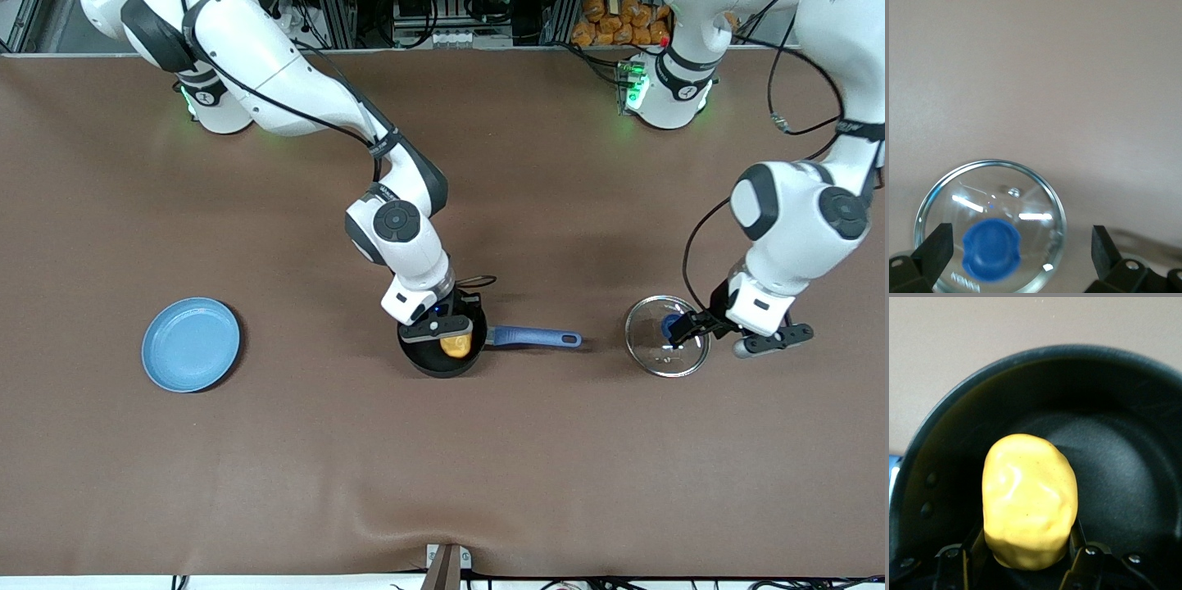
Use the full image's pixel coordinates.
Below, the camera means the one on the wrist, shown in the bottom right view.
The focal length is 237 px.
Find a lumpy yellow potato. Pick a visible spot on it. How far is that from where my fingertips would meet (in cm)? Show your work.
Where the fingertips would meet: pixel (1028, 530), depth ≈ 16.4 cm
Lumpy yellow potato: pixel (1030, 501), depth ≈ 13.3 cm
Forward = object depth - fingertip depth = 13.3 - 16.4 = -3.1 cm
Right of the fingertips ≈ 0.3 cm
Down from the fingertips ≈ -2.7 cm
Straight-line distance = √(forward² + right² + down²) = √((-3.1)² + 0.3² + (-2.7)²) = 4.1 cm
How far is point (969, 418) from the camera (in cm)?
13.5
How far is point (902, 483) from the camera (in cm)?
11.8
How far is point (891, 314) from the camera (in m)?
0.23
